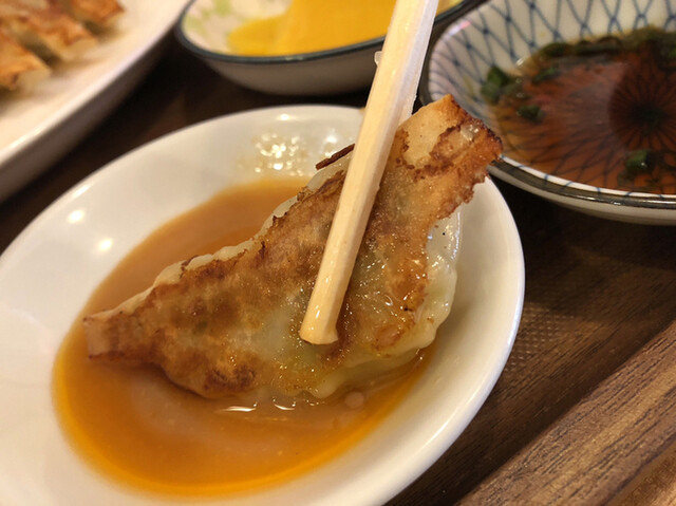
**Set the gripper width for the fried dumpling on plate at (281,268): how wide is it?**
3.5 centimeters

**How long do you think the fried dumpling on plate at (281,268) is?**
8.5 centimeters

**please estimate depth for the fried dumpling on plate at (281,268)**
14.7 centimeters

